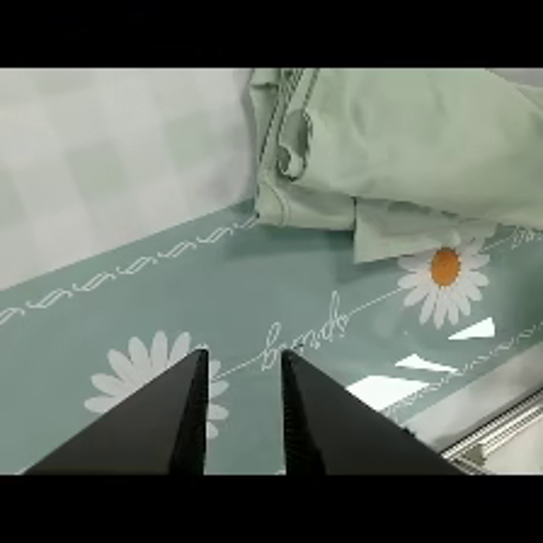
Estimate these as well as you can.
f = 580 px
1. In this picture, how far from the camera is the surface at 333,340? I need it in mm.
541
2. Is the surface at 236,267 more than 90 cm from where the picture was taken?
No
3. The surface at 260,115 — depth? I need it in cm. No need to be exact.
49
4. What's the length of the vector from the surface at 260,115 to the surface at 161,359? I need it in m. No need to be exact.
0.22
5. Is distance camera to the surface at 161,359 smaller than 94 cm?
Yes
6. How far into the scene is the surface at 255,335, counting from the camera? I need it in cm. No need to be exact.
51
